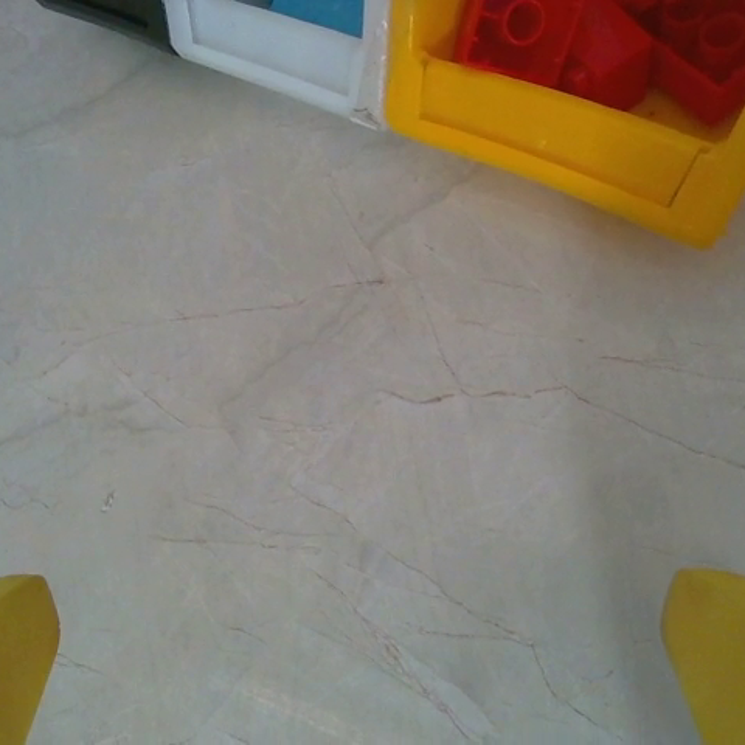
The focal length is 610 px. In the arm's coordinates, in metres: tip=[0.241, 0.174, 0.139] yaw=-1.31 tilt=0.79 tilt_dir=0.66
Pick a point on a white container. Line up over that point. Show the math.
White container: pixel (318, 65)
Going straight down, the gripper lands at: (494, 565)
Offset right in the image ≈ -0.046 m
Offset up in the image ≈ 0.182 m
Image right, in the arm's axes = (cos(yaw), sin(yaw)) = (cos(-1.31), sin(-1.31)) = (0.258, -0.966)
Image up, in the arm's axes = (-sin(yaw), cos(yaw)) = (0.966, 0.258)
Move = offset right * image right + offset up * image up = -0.046 * (0.258, -0.966) + 0.182 * (0.966, 0.258) = (0.164, 0.091) m
Goal = tip + move = (0.241, 0.174) + (0.164, 0.091) = (0.405, 0.265) m
Length of the move = sqrt(0.164^2 + 0.091^2) = 0.188 m
Already lined up (within 0.02 m)? 0.188 >= 0.02, so no
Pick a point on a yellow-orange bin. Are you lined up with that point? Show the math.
Yellow-orange bin: pixel (674, 174)
Going straight down, the gripper lands at: (494, 565)
Offset right in the image ≈ 0.065 m
Offset up in the image ≈ 0.108 m
Image right, in the arm's axes = (cos(yaw), sin(yaw)) = (cos(-1.31), sin(-1.31)) = (0.258, -0.966)
Image up, in the arm's axes = (-sin(yaw), cos(yaw)) = (0.966, 0.258)
Move = offset right * image right + offset up * image up = 0.065 * (0.258, -0.966) + 0.108 * (0.966, 0.258) = (0.121, -0.035) m
Goal = tip + move = (0.241, 0.174) + (0.121, -0.035) = (0.362, 0.139) m
Length of the move = sqrt(0.121^2 + (-0.035)^2) = 0.126 m
Lined up (within 0.02 m)? 0.126 >= 0.02, so no
